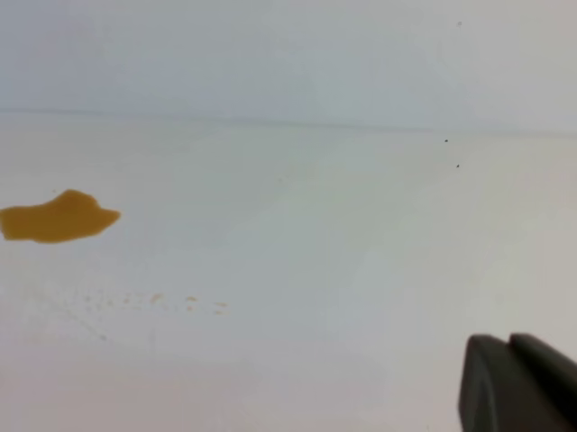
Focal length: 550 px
For this image, determine the depth of the blot at (59, 217). Tell me briefly.
Answer:
About 384 millimeters from the camera.
For this image, determine the depth of the spot at pixel (344, 82). Tell me briefly.
Answer:
About 595 millimeters from the camera.
For this image, determine the depth of the spot at pixel (104, 301). Tell me briefly.
Answer:
About 328 millimeters from the camera.
For this image, determine the depth of the spot at pixel (351, 224). Tell me briefly.
Answer:
About 443 millimeters from the camera.
For this image, determine the depth of the spot at pixel (143, 150). Tell me briefly.
Answer:
About 479 millimeters from the camera.
